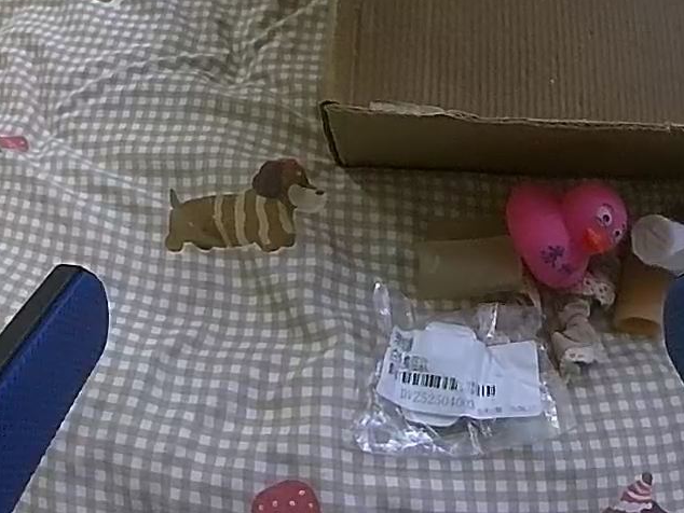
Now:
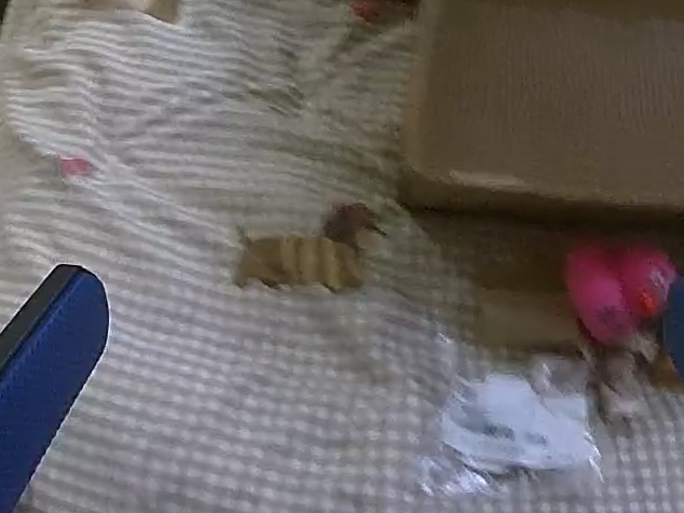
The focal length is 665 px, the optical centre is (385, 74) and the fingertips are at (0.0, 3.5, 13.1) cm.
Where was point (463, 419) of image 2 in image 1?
[402, 370]
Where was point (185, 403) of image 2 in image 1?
[113, 367]
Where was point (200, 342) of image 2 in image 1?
[130, 306]
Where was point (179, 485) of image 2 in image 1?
[107, 451]
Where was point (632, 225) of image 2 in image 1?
[579, 171]
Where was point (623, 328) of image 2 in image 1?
[570, 269]
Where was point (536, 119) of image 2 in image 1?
[471, 68]
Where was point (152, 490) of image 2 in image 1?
[79, 458]
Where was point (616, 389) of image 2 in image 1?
[570, 336]
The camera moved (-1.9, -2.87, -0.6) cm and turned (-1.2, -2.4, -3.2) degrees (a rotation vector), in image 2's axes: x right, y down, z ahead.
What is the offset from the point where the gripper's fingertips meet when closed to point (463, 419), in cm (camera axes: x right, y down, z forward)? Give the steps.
In image 1: (402, 370)
Lens distortion: too large to triangulate
Estimated depth ≈ 21.9 cm
Right of the camera ≈ 2.8 cm
Down from the camera ≈ 12.6 cm
From the fingertips = (right, down, depth) - fingertips = (2.8, 12.6, 21.9) - (0.0, 3.5, 13.1) = (2.8, 9.1, 8.8) cm
Is that point where the fingertips would close? no
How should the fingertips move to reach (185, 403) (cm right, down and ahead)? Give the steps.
In image 1: (113, 367)
Lens distortion: too large to triangulate
Estimated depth ≈ 22.4 cm
Right of the camera ≈ -7.7 cm
Down from the camera ≈ 12.6 cm
From the fingertips = (right, down, depth) - fingertips = (-7.7, 12.6, 22.4) - (0.0, 3.5, 13.1) = (-7.7, 9.1, 9.3) cm
Is that point where the fingertips would close? no
